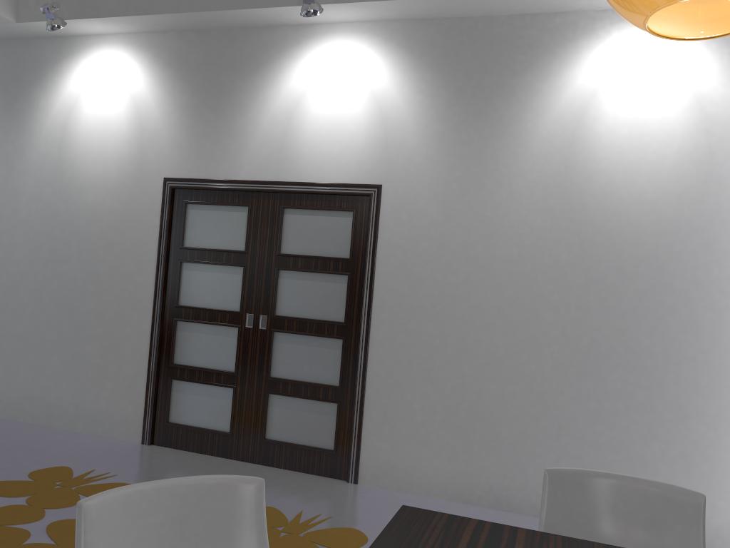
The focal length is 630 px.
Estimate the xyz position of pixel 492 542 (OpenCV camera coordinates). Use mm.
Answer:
(313, 657, 1547)

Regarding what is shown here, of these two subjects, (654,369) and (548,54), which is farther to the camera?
(548,54)

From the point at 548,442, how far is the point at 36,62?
5.02 m

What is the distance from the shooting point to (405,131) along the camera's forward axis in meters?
4.32

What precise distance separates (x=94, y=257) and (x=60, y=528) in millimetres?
2399

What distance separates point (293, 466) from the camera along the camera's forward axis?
4503 mm

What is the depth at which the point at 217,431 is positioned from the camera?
4695 mm

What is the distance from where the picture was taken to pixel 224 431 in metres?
4.70

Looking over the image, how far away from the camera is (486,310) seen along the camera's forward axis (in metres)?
4.11

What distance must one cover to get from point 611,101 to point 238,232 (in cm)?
271

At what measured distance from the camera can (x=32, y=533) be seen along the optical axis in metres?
3.16

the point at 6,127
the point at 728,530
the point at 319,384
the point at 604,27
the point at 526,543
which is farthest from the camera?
the point at 6,127

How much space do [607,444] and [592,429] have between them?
12 cm

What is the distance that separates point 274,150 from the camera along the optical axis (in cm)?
461

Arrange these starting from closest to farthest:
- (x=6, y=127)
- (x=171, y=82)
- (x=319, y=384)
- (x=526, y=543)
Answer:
(x=526, y=543) → (x=319, y=384) → (x=171, y=82) → (x=6, y=127)

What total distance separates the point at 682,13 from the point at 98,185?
15.6 ft

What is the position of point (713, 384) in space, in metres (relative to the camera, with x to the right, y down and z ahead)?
(2.04, 0.65, 3.70)

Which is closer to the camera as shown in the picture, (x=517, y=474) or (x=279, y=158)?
(x=517, y=474)

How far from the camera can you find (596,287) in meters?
3.91

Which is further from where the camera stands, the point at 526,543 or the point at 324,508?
the point at 324,508

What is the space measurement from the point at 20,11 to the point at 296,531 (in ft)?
14.7

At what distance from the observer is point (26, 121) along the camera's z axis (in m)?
5.33

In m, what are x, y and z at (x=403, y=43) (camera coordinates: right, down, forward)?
(0.26, -1.58, 4.34)
